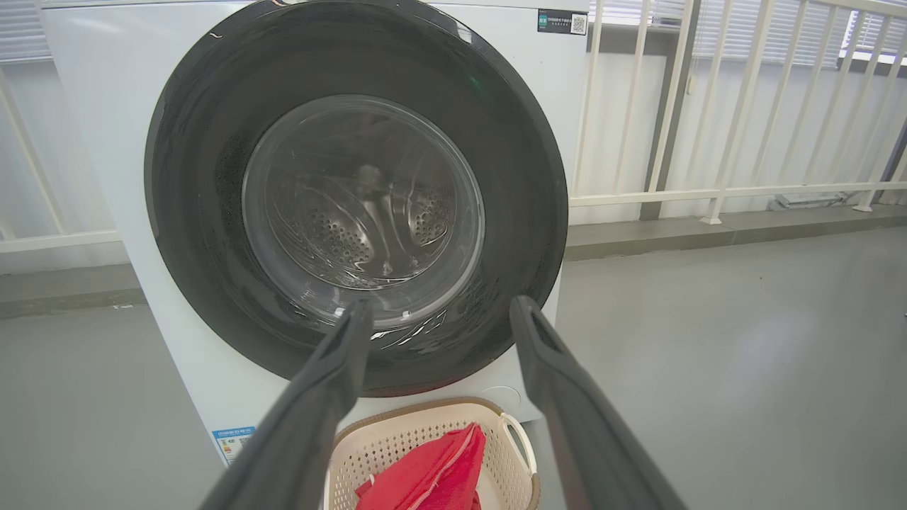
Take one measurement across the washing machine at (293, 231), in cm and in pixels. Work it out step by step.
Actual size ≈ 55.7 cm
Edge pixels: (120, 231), (565, 231)
Size in pixels = 565 - 120 = 445 px
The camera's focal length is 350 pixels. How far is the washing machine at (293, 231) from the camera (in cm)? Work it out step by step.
Depth = focal length × actual size / size in pixels = 350 × 55.7 / 445 = 43.8 cm
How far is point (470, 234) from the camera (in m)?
0.51
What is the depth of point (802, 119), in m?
1.64
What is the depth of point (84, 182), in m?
1.17
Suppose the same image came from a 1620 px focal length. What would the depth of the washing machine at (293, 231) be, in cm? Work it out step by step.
Depth = focal length × actual size / size in pixels = 1620 × 55.7 / 445 = 202.8 cm
